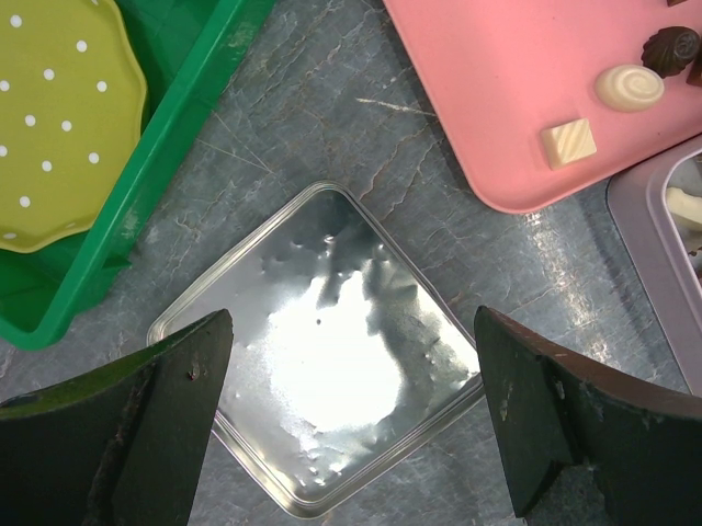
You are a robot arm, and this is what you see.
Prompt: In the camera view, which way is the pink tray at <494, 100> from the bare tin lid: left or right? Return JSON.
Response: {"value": "right"}

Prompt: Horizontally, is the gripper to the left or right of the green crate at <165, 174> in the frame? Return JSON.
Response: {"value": "right"}

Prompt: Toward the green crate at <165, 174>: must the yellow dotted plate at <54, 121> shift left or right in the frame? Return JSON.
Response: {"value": "right"}

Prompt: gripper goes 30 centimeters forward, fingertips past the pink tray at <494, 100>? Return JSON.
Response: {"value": true}

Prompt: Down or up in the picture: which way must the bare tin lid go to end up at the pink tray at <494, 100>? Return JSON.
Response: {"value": "up"}

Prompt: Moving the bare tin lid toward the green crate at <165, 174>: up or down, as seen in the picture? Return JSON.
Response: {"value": "up"}

